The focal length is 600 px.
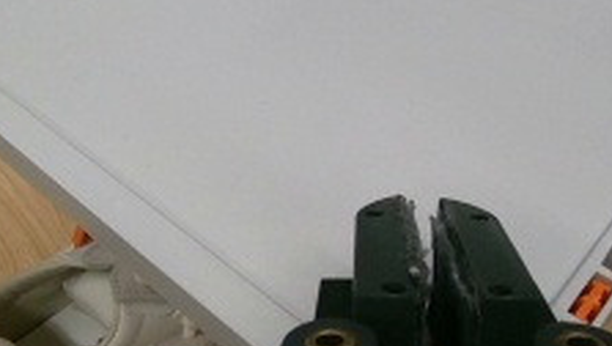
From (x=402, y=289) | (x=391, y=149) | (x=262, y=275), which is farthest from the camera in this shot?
(x=391, y=149)

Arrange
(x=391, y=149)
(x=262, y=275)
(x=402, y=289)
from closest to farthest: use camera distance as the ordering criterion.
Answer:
(x=402, y=289), (x=262, y=275), (x=391, y=149)

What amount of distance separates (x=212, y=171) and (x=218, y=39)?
0.182ft

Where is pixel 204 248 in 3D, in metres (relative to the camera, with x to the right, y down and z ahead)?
(-0.020, 0.015, 0.119)

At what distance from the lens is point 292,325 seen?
105 mm

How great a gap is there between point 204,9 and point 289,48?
0.033 meters

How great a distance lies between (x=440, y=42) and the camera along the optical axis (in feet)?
0.573

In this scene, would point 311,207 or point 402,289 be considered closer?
point 402,289

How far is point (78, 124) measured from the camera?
5.96 inches

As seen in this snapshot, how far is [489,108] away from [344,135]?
0.039m

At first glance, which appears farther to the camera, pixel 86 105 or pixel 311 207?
pixel 86 105

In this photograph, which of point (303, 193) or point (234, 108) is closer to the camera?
point (303, 193)

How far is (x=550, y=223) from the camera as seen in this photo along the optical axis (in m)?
0.121

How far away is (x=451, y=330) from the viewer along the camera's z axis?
0.083 metres

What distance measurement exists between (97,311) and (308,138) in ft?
0.452

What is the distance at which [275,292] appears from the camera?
11.2 centimetres

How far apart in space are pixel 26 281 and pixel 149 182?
0.439 ft

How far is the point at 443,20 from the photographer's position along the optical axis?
18.4 centimetres

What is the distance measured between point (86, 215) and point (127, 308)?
97 mm

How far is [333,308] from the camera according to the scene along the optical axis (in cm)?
8.4

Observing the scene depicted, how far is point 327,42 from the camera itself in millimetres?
176

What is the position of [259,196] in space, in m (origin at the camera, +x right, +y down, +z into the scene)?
(-0.010, 0.005, 0.132)

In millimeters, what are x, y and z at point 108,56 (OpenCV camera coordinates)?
(-53, -31, 173)
